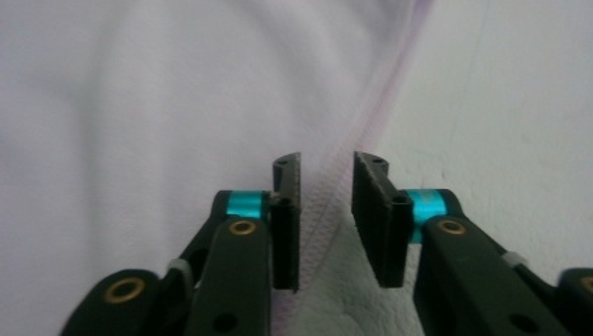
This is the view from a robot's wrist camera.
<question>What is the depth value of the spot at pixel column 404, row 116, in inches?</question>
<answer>approx. 5.4 in</answer>
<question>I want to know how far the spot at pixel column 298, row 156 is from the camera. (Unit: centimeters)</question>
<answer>approx. 9.6 cm</answer>
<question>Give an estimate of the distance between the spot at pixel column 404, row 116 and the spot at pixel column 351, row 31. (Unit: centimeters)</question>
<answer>approx. 6.9 cm</answer>
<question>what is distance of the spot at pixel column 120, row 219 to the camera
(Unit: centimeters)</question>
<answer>approx. 12.1 cm</answer>
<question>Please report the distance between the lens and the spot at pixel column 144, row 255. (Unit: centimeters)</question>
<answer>approx. 10.8 cm</answer>
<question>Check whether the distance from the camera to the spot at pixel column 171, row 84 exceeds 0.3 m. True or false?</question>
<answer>false</answer>
